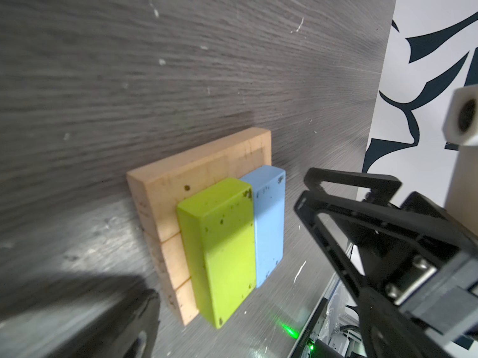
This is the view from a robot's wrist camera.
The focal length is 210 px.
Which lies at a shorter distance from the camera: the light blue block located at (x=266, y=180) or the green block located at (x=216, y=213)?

green block

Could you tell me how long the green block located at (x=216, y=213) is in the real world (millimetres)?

62

